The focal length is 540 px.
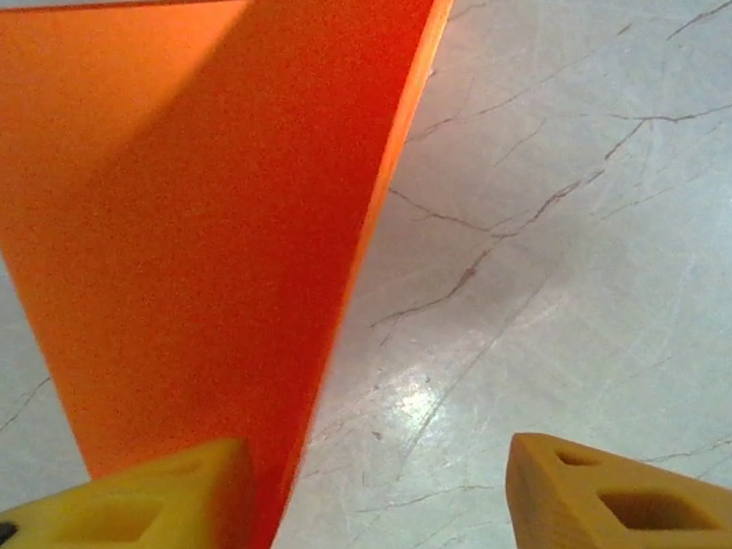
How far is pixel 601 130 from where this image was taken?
10.3cm

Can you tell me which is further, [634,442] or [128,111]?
[634,442]

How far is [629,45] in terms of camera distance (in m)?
0.10

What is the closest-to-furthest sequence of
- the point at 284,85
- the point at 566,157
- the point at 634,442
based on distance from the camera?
the point at 284,85 < the point at 566,157 < the point at 634,442

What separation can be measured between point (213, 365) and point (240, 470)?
20mm

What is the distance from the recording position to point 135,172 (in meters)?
0.09

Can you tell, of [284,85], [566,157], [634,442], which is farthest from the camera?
[634,442]

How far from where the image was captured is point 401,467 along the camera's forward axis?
0.434 feet

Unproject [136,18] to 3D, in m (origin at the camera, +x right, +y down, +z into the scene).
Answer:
(-0.036, -0.040, 0.083)

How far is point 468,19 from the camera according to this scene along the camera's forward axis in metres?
0.10

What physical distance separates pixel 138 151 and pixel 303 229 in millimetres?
29

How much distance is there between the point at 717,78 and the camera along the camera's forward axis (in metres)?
0.10

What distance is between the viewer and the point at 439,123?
102 millimetres

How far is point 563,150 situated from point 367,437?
0.08 m

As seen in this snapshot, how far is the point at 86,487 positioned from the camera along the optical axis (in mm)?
74

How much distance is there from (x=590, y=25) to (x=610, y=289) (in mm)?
54

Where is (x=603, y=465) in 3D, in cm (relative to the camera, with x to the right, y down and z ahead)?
(3.4, 2.7, 7.6)

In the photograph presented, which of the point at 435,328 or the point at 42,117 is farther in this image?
the point at 435,328

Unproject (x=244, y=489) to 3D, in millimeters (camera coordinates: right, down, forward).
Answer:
(-20, 36, 90)

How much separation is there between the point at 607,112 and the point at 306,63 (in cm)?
6.0

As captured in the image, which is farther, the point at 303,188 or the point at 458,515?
the point at 458,515

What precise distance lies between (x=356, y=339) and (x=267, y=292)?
0.03 meters

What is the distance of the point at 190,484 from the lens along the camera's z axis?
2.91 inches
